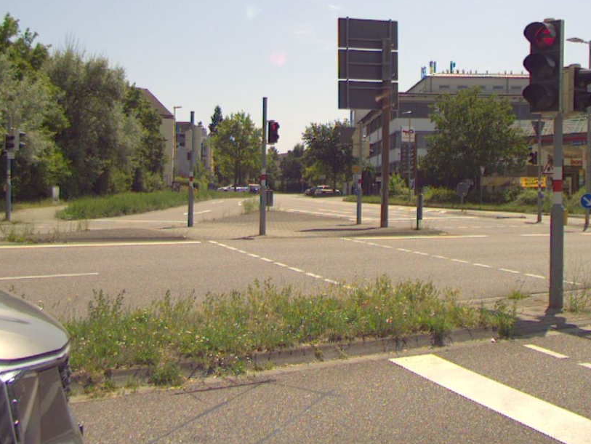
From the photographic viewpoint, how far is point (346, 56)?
23890 mm

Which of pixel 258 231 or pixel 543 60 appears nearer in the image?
pixel 543 60

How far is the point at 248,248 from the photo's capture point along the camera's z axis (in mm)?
14211

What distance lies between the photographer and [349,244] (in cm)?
1561

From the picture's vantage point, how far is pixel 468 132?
5906 centimetres

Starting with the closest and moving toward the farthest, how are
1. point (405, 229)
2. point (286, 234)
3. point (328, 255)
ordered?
point (328, 255), point (286, 234), point (405, 229)

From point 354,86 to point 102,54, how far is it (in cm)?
2351

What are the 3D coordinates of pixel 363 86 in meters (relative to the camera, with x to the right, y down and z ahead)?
(2.27, -4.40, 24.15)

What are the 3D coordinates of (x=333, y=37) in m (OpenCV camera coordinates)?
(1.25, -5.92, 23.76)

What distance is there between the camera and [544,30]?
29.9ft

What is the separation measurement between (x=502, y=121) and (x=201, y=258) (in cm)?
5225

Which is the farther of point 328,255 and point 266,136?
point 266,136

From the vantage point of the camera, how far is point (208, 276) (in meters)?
10.2

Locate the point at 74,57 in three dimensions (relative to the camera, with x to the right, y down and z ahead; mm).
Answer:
(-13677, -9772, 42902)

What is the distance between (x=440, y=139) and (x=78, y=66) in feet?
96.3

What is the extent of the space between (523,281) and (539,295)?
4.01 feet

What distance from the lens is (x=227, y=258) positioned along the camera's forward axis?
12.7 m

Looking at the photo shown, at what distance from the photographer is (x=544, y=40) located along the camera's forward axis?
9158 millimetres

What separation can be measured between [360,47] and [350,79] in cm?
110

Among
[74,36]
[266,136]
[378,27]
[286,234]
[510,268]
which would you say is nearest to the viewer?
[510,268]

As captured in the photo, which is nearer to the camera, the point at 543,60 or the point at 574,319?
the point at 574,319

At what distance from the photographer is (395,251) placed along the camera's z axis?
14.7m

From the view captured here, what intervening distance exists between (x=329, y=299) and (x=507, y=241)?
1109cm
